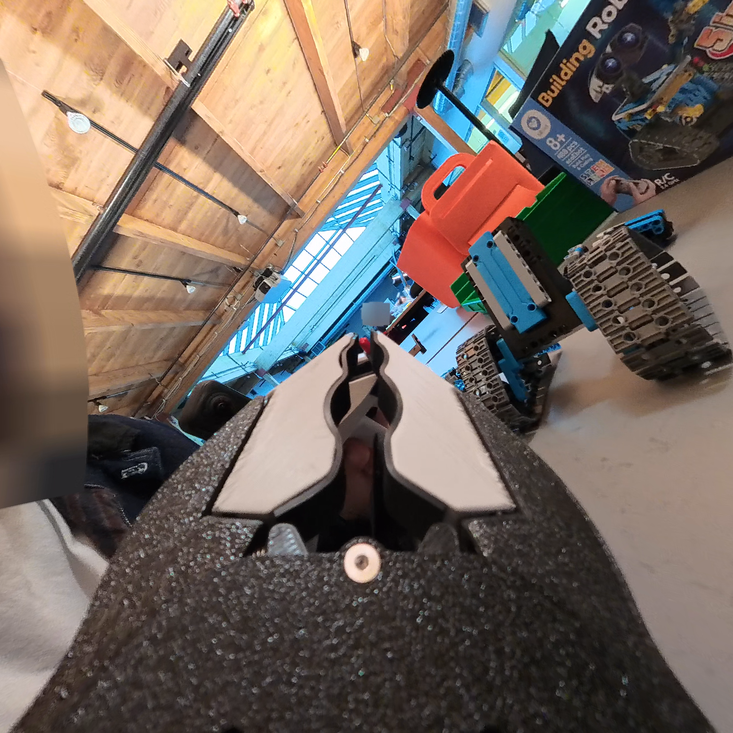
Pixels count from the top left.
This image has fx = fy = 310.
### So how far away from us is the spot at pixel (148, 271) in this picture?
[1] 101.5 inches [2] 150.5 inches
2

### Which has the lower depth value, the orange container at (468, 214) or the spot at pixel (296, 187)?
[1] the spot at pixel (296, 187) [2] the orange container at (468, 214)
2

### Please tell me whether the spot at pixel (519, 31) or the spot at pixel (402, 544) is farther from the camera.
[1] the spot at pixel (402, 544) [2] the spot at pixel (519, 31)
2

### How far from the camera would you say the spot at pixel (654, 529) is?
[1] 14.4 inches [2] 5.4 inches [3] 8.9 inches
2

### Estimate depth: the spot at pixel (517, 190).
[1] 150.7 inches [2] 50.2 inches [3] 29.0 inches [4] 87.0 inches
3

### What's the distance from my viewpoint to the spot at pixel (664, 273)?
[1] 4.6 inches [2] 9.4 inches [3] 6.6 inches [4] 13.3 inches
2

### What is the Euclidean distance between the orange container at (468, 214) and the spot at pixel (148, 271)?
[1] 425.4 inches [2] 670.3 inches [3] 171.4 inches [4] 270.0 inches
3

